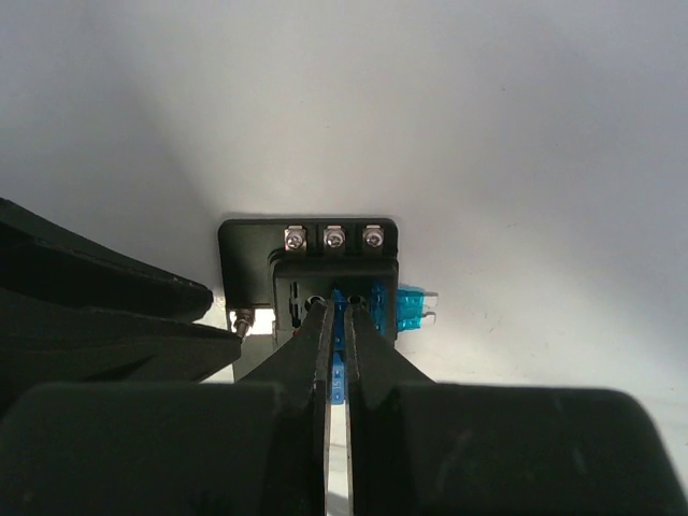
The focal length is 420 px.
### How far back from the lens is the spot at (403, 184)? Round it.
0.16 metres

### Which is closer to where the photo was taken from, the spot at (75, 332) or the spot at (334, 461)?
The spot at (75, 332)

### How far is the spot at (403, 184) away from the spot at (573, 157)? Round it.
0.07 metres

